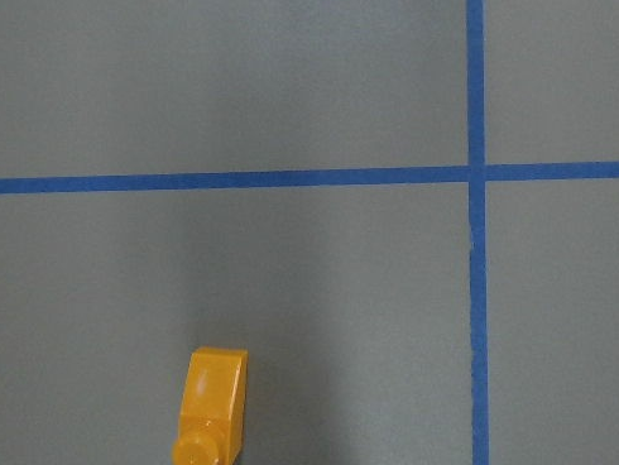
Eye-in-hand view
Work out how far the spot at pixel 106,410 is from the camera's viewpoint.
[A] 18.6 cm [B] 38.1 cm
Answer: B
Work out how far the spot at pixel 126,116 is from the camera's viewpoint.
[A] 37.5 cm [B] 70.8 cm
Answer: A
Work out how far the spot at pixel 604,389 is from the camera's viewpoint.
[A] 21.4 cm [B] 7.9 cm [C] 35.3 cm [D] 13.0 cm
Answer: C
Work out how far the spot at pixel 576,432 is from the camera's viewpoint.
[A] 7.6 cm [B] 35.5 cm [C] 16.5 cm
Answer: B
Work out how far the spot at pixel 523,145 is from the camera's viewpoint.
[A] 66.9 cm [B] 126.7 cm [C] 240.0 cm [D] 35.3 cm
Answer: D
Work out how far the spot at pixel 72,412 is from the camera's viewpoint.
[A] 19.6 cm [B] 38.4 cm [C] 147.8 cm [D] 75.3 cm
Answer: B
